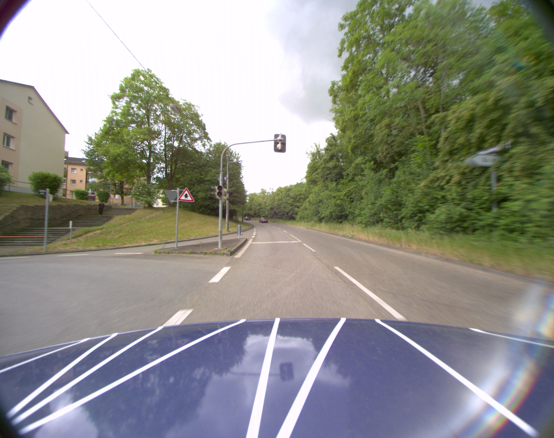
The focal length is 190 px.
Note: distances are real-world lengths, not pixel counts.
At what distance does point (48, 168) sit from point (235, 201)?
23275mm

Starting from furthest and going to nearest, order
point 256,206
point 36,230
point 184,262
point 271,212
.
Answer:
point 256,206
point 271,212
point 36,230
point 184,262

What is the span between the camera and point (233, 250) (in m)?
9.59

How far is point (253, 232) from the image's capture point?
24549 mm

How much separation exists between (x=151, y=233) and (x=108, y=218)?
24.7 ft

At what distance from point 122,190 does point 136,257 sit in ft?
145

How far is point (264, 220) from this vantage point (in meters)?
53.9

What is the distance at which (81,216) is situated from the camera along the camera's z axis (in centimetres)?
2065

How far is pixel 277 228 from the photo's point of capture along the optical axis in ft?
99.2

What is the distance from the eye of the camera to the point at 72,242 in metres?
13.9

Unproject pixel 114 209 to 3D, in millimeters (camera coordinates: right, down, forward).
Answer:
(-22113, -1510, 26215)

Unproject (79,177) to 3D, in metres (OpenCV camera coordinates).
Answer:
(-47.49, -10.42, 46.47)

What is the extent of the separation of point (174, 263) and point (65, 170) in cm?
3278

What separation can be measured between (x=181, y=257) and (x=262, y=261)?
4.22 metres

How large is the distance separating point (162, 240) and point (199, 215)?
14.6 metres

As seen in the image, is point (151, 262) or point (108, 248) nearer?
point (151, 262)

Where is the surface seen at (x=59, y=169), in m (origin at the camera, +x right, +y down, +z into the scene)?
(-29.07, -6.89, 25.92)

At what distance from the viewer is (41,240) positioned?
1397cm

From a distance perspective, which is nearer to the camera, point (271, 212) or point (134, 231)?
point (134, 231)

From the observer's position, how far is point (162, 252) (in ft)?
33.0

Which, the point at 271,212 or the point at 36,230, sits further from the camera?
the point at 271,212

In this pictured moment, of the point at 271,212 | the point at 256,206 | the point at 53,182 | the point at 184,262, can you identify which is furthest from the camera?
the point at 256,206

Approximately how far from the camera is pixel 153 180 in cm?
2907
